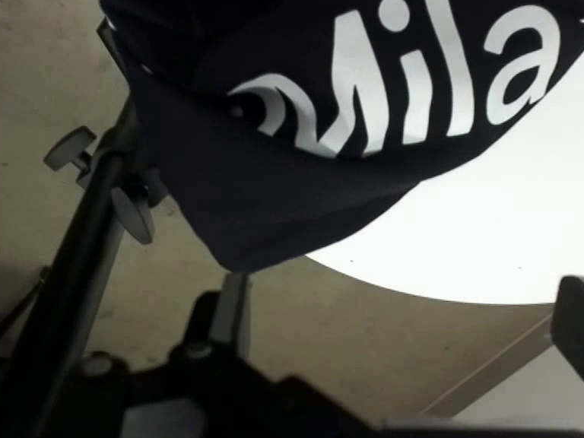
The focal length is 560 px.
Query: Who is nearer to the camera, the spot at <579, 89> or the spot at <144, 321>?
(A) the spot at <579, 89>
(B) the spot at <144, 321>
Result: (A) the spot at <579, 89>
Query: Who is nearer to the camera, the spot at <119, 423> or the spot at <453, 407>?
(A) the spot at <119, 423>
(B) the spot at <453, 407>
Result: (A) the spot at <119, 423>
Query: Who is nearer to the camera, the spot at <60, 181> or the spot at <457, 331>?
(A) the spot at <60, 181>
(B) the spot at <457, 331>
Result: (A) the spot at <60, 181>
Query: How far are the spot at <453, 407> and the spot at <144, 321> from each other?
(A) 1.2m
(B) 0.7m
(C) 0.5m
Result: (A) 1.2m
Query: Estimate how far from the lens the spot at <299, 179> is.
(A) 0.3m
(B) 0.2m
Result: (B) 0.2m
